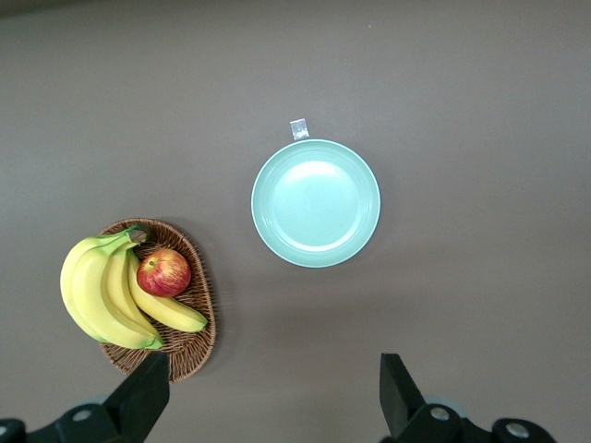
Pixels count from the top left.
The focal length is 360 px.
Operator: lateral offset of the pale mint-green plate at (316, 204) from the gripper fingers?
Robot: 38mm to the right
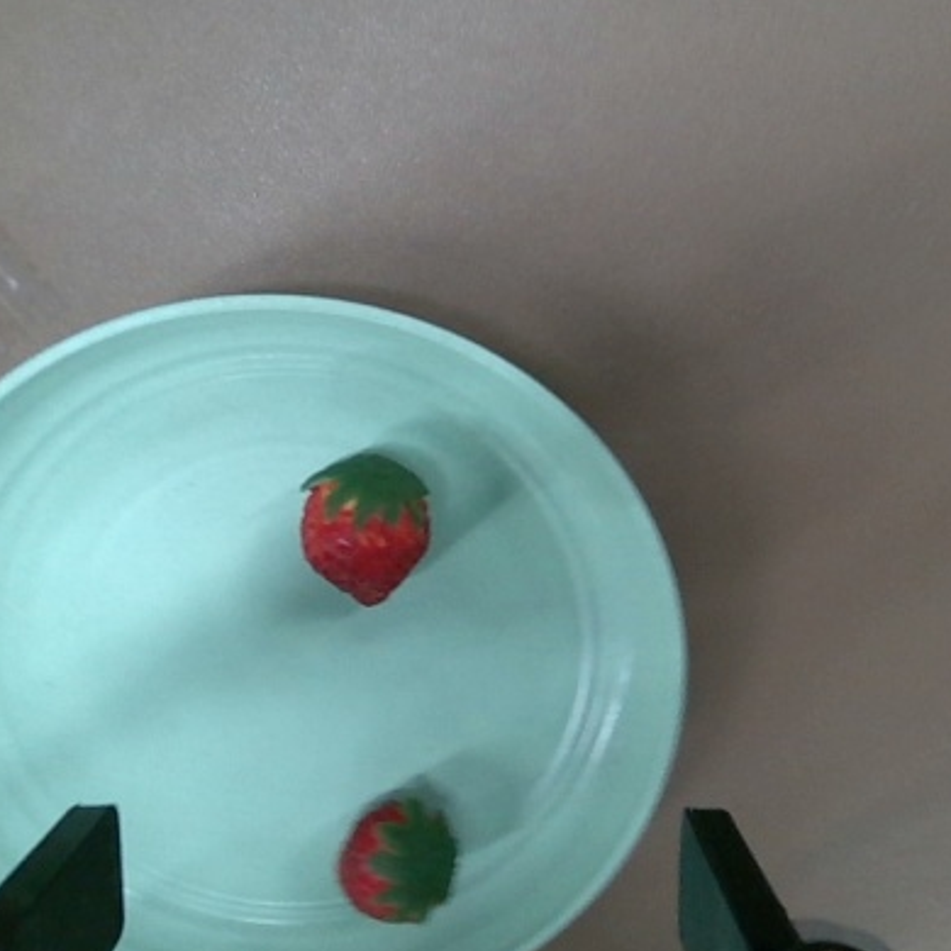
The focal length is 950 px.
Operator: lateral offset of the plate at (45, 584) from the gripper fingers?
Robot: 96mm to the left
